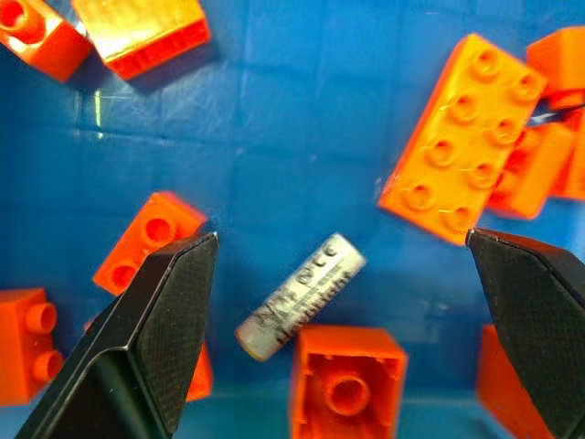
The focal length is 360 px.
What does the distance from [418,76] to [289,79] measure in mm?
46

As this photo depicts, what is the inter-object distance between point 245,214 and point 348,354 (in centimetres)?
5.6

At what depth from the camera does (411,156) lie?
119mm

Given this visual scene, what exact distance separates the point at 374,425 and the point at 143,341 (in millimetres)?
84

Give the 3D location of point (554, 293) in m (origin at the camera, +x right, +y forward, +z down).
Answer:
(0.052, 0.069, 0.014)

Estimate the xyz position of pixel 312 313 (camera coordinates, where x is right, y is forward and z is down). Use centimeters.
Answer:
(0.8, 12.0, 3.1)

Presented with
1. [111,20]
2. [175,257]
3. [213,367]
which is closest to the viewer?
[175,257]

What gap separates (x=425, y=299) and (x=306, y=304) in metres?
0.048

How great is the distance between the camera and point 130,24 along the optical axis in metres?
0.101

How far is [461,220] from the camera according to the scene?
0.396ft

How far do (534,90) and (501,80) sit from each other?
0.011 meters

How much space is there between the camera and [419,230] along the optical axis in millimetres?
131

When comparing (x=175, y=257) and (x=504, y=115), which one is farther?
(x=504, y=115)

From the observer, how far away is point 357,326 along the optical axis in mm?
131

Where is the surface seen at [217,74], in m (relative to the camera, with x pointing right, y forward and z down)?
(-0.024, 0.120, -0.049)

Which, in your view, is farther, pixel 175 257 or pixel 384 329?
pixel 384 329

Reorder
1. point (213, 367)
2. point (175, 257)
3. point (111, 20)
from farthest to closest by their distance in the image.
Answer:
point (213, 367)
point (111, 20)
point (175, 257)

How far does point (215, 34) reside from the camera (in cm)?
11.9

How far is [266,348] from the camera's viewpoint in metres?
0.118

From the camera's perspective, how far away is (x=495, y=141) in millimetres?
117

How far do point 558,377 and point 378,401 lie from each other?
55 mm

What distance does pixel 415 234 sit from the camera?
0.131 m
